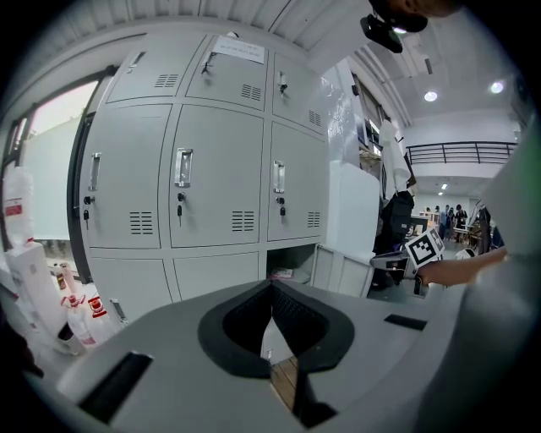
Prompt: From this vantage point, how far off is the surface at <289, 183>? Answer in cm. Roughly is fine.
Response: 44

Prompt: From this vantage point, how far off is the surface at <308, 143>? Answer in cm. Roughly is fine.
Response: 46

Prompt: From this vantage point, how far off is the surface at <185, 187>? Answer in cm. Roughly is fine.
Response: 30

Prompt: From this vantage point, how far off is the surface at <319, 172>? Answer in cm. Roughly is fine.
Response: 50

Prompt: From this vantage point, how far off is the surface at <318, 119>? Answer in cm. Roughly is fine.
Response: 48

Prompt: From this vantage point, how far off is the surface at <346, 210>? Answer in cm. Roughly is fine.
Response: 53

